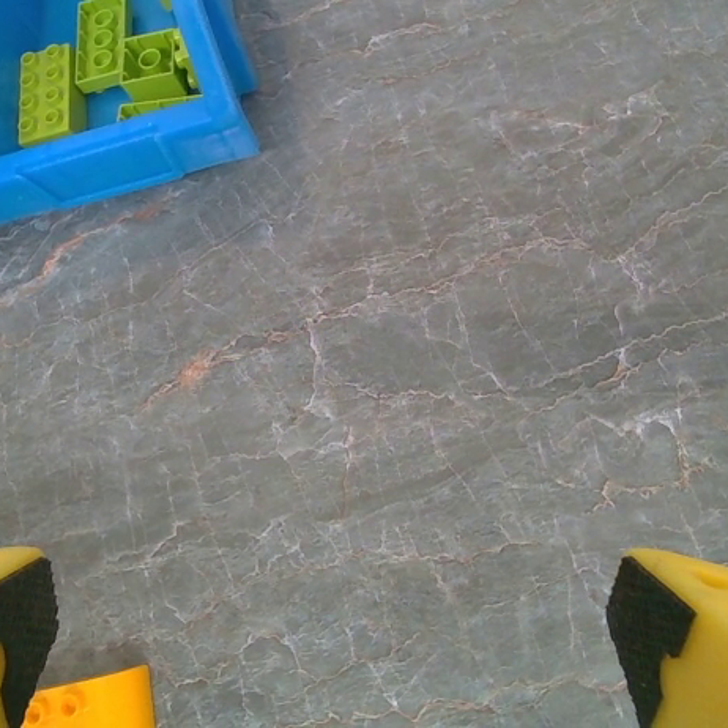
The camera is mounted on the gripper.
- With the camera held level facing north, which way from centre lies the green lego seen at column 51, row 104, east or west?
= west
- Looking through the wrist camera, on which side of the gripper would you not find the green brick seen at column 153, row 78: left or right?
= right
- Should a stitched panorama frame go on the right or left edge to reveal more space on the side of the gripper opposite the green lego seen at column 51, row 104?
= right
